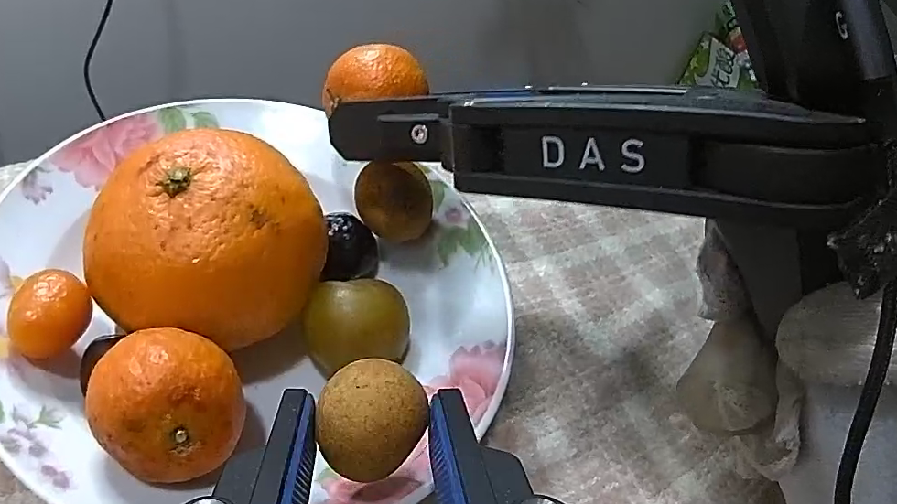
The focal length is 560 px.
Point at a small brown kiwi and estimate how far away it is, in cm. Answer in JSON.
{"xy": [371, 406], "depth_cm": 10.9}
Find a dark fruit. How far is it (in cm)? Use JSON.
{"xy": [350, 241], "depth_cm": 19.2}
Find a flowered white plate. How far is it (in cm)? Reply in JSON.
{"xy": [447, 274], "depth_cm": 19.3}
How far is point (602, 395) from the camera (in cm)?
19.7
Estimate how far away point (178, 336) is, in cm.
12.6
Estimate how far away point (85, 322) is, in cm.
14.6
